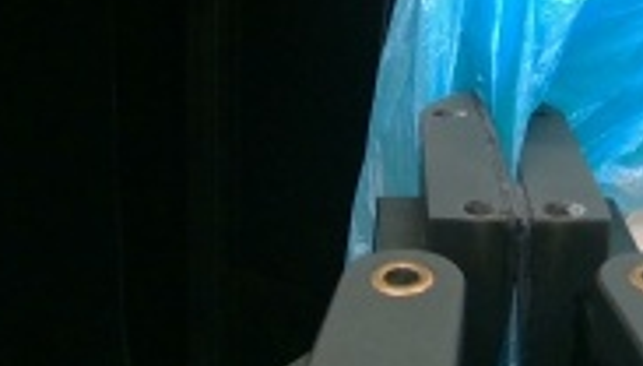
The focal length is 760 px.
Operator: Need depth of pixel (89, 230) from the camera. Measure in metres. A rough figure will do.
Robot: 1.4m
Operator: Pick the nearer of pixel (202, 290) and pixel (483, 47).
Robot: Pixel (483, 47)
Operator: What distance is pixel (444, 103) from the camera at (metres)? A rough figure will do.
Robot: 0.1m
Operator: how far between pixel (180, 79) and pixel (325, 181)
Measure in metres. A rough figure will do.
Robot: 0.3m
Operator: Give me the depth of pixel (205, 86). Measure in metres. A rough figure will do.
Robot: 1.4m
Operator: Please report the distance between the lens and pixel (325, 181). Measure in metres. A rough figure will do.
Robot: 1.4m
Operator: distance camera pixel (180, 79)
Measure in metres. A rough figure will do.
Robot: 1.5m
